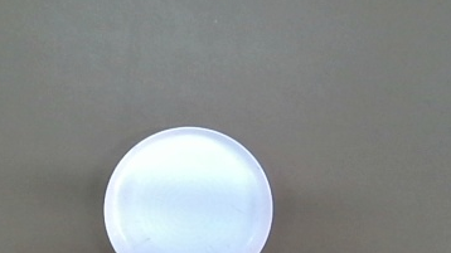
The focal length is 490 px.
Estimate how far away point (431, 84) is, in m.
0.530
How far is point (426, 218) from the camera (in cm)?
55.8
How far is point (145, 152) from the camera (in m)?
0.530
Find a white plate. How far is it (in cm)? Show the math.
Position in the image: (188, 195)
Edge pixels: (105, 209), (271, 209)
Span in pixels = 271 - 105 = 166 px
Real span ≈ 18.3 cm
Depth = focal length * real span / span in pixels = 490 * 18.3 / 166 = 54.0 cm
